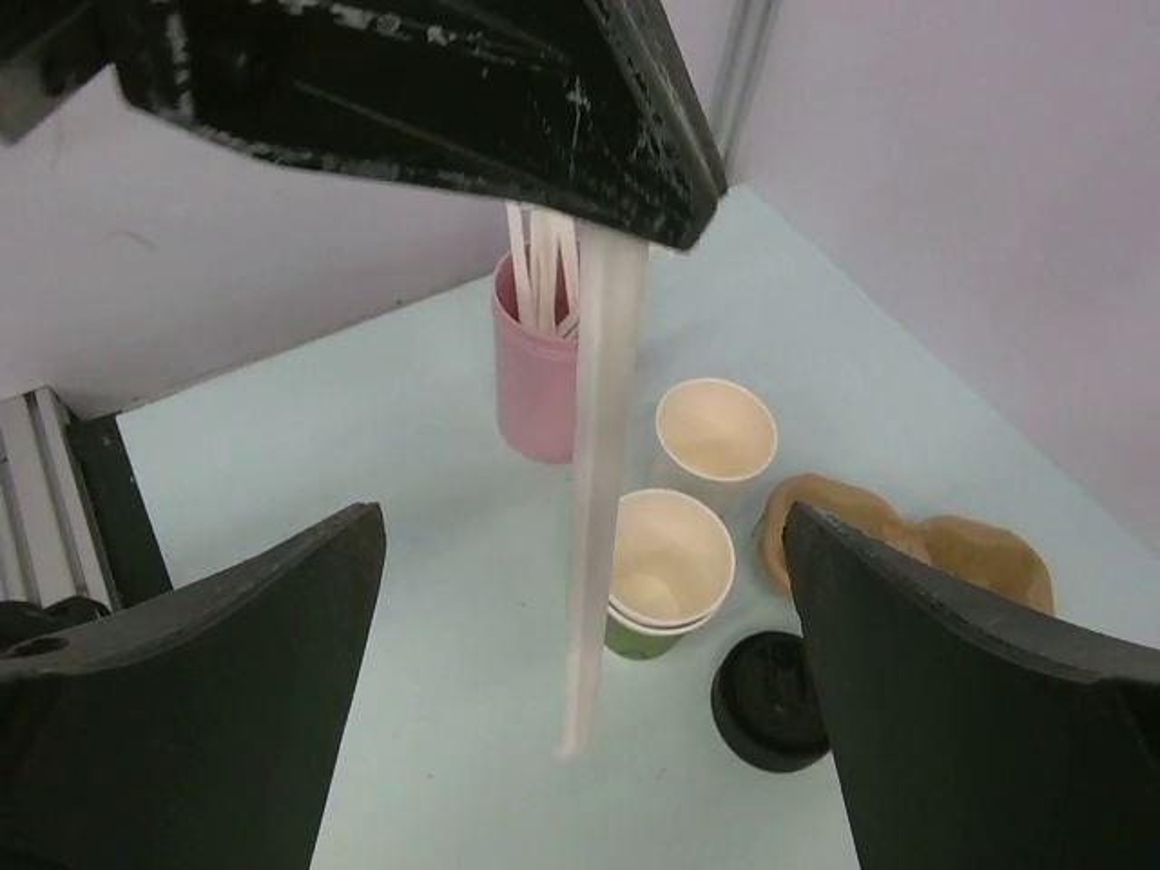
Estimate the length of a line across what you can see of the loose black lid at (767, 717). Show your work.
True span ≈ 8.9 cm
Endpoints: (748, 636), (781, 772)
Span in pixels = √((781 − 748)² + (772 − 636)²) = 140 px
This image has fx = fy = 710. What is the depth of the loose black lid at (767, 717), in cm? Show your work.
Depth = focal length × true span ÷ span in pixels = 710 × 8.9 ÷ 140 = 45.1 cm
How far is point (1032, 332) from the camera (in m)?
0.61
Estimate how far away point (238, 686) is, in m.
0.09
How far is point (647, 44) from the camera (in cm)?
9.4
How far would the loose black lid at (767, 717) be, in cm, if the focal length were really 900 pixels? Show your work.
Depth = focal length × true span ÷ span in pixels = 900 × 8.9 ÷ 140 = 57.2 cm
